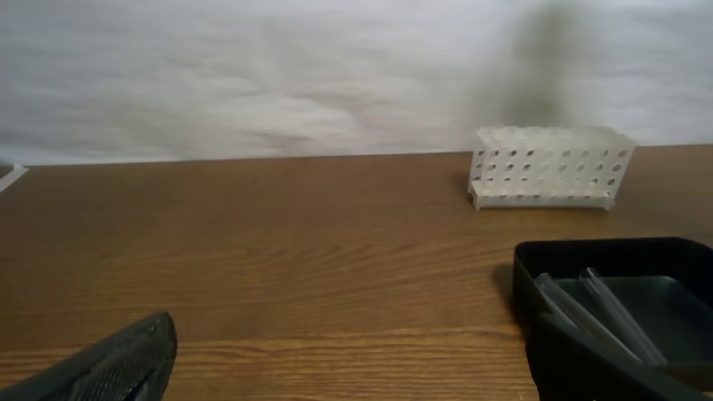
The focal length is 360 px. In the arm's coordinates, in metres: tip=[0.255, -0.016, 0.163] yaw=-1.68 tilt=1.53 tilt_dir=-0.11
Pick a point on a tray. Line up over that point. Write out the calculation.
Tray: pixel (607, 250)
Going straight down, the gripper lands: below the picture
Offset right in the picture ≈ 0.236 m
Offset up in the picture ≈ 0.228 m
Picture right, in the arm's axes = (cos(yaw), sin(yaw)) = (cos(-1.68), sin(-1.68)) = (-0.109, -0.994)
Picture up, in the arm's axes = (-sin(yaw), cos(yaw)) = (0.994, -0.109)
Move = offset right × picture right + offset up × picture up = 0.236 × (-0.109, -0.994) + 0.228 × (0.994, -0.109) = (0.201, -0.259) m
Goal = tip + move = (0.255, -0.016) + (0.201, -0.259) = (0.456, -0.275) m
Distance to move = √(0.201² + (-0.259)²) = 0.328 m
Lined up before the move (within 0.02 m)? 0.328 ≥ 0.02, so no
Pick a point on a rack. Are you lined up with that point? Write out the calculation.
Rack: pixel (548, 167)
Going straight down, the gripper lands: below the picture
Offset right in the picture ≈ 0.230 m
Offset up in the picture ≈ 0.368 m
Picture right, in the arm's axes = (cos(yaw), sin(yaw)) = (cos(-1.68), sin(-1.68)) = (-0.109, -0.994)
Picture up, in the arm's axes = (-sin(yaw), cos(yaw)) = (0.994, -0.109)
Move = offset right × picture right + offset up × picture up = 0.230 × (-0.109, -0.994) + 0.368 × (0.994, -0.109) = (0.341, -0.269) m
Goal = tip + move = (0.255, -0.016) + (0.341, -0.269) = (0.596, -0.285) m
Distance to move = √(0.341² + (-0.269)²) = 0.434 m
Lined up (within 0.02 m)? 0.434 ≥ 0.02, so no
